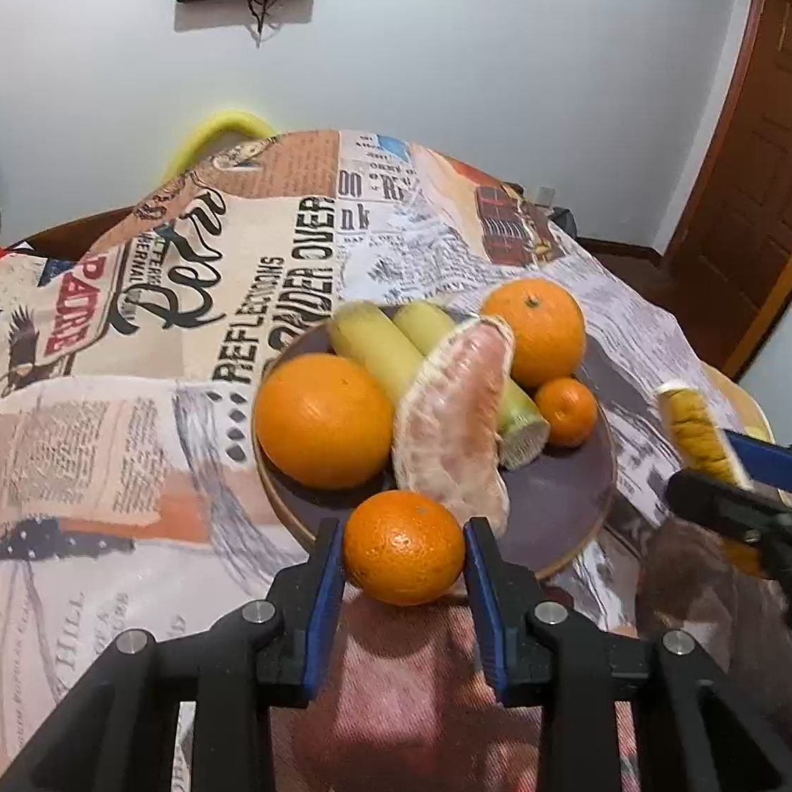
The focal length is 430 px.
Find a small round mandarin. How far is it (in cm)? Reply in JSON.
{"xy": [404, 545], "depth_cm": 10.3}
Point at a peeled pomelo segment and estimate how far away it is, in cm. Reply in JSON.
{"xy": [457, 425], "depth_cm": 17.7}
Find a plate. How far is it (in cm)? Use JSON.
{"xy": [567, 506], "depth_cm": 20.3}
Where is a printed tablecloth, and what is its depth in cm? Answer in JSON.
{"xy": [55, 425], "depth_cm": 18.2}
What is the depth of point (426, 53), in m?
1.032
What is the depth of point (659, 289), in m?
1.858
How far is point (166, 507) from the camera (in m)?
0.174
